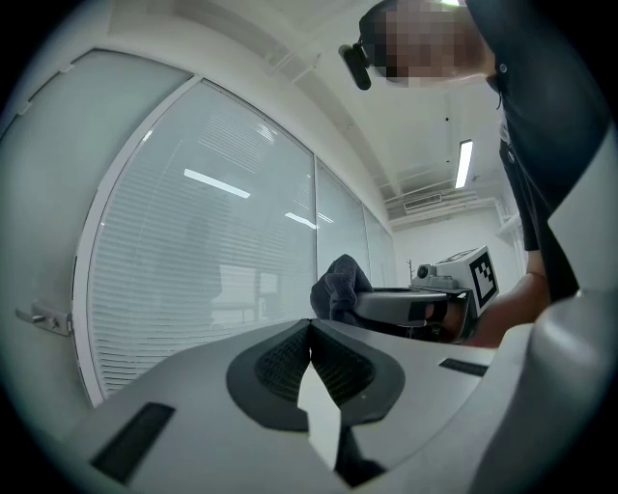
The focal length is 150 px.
Q1. Of pixel (x=231, y=166) and the cloth located at (x=341, y=285), which sits deeper in the scene?
A. the cloth located at (x=341, y=285)
B. pixel (x=231, y=166)
A1. B

Q2. Kindly provide the distance between the cloth located at (x=341, y=285) and pixel (x=415, y=300).
A. 28 millimetres
B. 77 millimetres
C. 47 millimetres
D. 17 millimetres
A2. B

Q3. What depth does the camera see pixel (x=235, y=308) at?
A. 917 millimetres
B. 541 millimetres
C. 2634 millimetres
D. 1554 millimetres
A3. B

Q4. How far back from the lens is pixel (x=415, y=300)?
A. 55 millimetres
B. 257 millimetres
C. 119 millimetres
A4. C

Q5. Can you see whether pixel (x=224, y=281) or pixel (x=383, y=155) is farther from the camera?
A. pixel (x=383, y=155)
B. pixel (x=224, y=281)
A5. A

Q6. Is pixel (x=262, y=332) at a shallower depth than pixel (x=379, y=207)?
A. Yes
B. No
A6. A

Q7. distance pixel (x=383, y=155) and pixel (x=224, y=281)
A. 1632 millimetres
B. 2922 millimetres
A7. B

